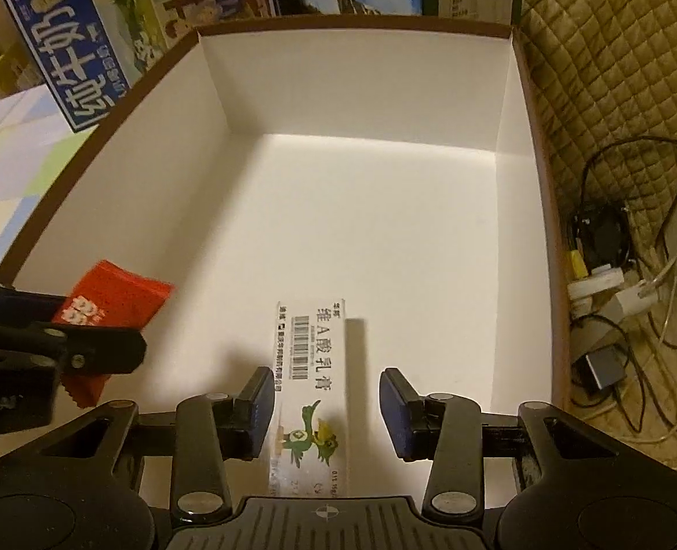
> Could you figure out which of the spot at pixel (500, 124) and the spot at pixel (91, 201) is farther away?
The spot at pixel (500, 124) lies farther out.
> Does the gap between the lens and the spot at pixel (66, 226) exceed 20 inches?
No.
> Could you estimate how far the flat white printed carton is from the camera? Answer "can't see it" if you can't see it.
Approximately 8.8 inches.
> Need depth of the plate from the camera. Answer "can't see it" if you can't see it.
can't see it
